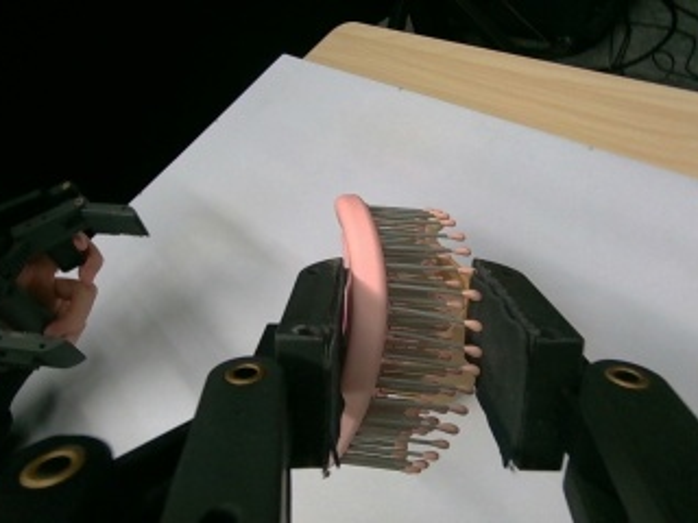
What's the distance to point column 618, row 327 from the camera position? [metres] 0.280 m
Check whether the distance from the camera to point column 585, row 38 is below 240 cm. yes
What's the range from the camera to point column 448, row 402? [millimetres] 102 mm
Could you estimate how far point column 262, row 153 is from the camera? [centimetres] 50.4 cm
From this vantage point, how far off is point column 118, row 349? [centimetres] 43.5 cm
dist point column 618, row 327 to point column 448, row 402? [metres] 0.226 m
